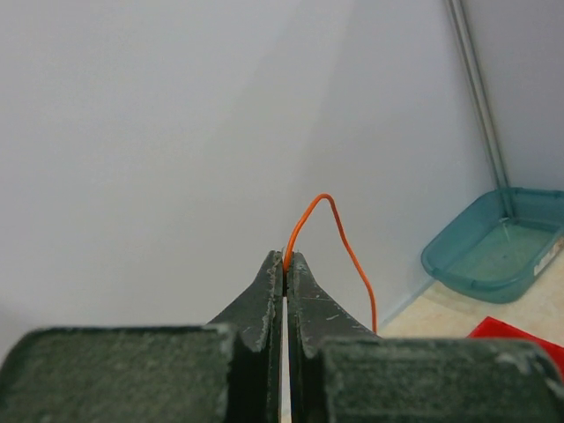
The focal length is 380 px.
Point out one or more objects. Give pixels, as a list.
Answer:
- orange cable (335,211)

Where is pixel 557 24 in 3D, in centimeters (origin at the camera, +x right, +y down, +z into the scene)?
(53.8, -36.6, 72.9)

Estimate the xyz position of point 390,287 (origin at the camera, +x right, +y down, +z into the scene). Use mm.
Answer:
(270, 189, 941)

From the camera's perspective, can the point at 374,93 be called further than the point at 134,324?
Yes

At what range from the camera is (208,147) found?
676 millimetres

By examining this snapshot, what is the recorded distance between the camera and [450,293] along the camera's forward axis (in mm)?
905

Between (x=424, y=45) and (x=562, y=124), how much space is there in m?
0.351

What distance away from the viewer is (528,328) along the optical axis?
73.4cm

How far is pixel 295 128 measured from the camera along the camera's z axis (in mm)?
743

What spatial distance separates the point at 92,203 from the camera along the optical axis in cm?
61.0

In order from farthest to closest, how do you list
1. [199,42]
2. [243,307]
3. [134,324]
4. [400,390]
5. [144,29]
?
[134,324] > [199,42] > [144,29] > [243,307] > [400,390]

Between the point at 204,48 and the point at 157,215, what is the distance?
0.295 metres

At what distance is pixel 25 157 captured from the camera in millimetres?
558

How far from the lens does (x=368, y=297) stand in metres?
0.908

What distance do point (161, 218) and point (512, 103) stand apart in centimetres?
83.5

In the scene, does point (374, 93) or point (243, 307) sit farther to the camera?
point (374, 93)

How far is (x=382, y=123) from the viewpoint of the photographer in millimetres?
834

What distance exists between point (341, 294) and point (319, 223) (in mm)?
187
